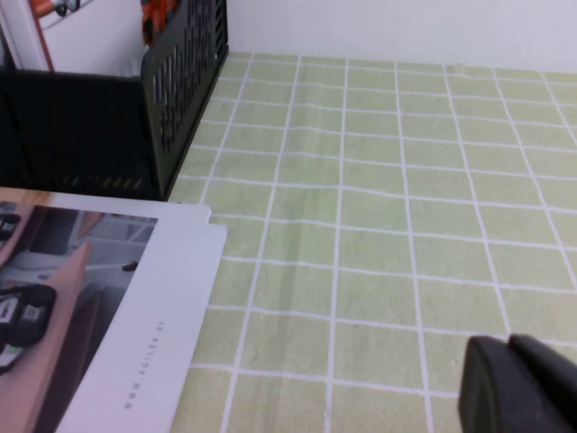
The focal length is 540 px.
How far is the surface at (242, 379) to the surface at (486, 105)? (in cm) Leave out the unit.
36.2

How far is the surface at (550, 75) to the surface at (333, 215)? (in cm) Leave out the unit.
33.1

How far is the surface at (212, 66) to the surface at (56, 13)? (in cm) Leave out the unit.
19.2

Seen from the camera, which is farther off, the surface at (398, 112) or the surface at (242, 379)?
surface at (398, 112)

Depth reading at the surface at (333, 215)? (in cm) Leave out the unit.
38.0

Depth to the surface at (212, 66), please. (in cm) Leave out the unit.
50.0

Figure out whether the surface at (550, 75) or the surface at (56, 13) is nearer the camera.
surface at (56, 13)

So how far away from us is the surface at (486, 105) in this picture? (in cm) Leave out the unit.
50.7

